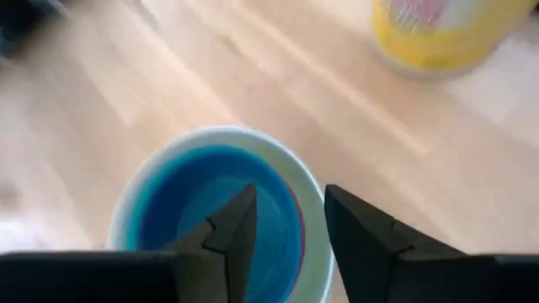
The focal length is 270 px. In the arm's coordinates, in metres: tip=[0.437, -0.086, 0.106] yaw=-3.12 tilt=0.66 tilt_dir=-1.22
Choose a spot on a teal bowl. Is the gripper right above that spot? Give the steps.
Teal bowl: pixel (202, 206)
Going straight down, the gripper lands at: (316, 210)
Error right in the picture ≈ -0.079 m
Error up in the picture ≈ 0.002 m
Picture right, in the arm's axes = (cos(yaw), sin(yaw)) = (cos(-3.12), sin(-3.12)) = (-1.000, -0.022)
Picture up, in the arm's axes = (-sin(yaw), cos(yaw)) = (0.022, -1.000)
Move = error right × picture right + error up × picture up = -0.079 × (-1.000, -0.022) + 0.002 × (0.022, -1.000) = (0.079, 0.000) m
New position = tip + move = (0.437, -0.086) + (0.079, 0.000) = (0.516, -0.086) m
Distance to move = √(0.079² + 0.000²) = 0.079 m
Lined up (within 0.02 m)? 0.079 ≥ 0.02, so no
